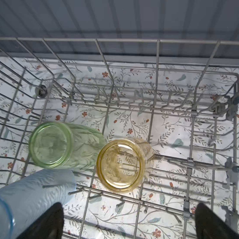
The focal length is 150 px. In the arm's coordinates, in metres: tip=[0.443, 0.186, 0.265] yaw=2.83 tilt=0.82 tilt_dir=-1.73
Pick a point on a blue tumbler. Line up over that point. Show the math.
Blue tumbler: pixel (18, 207)
Spot straight below the gripper: (146, 190)
Gap right in the picture ≈ -0.162 m
Gap up in the picture ≈ -0.012 m
Picture right, in the arm's axes = (cos(yaw), sin(yaw)) = (cos(2.83), sin(2.83)) = (-0.952, 0.307)
Picture up, in the arm's axes = (-sin(yaw), cos(yaw)) = (-0.307, -0.952)
Move = gap right × picture right + gap up × picture up = -0.162 × (-0.952, 0.307) + (-0.012) × (-0.307, -0.952) = (0.158, -0.038) m
Goal = tip + move = (0.443, 0.186) + (0.158, -0.038) = (0.601, 0.148) m
Length of the move = √(0.158² + (-0.038)²) = 0.163 m
Lined up already (within 0.02 m)? 0.163 ≥ 0.02, so no
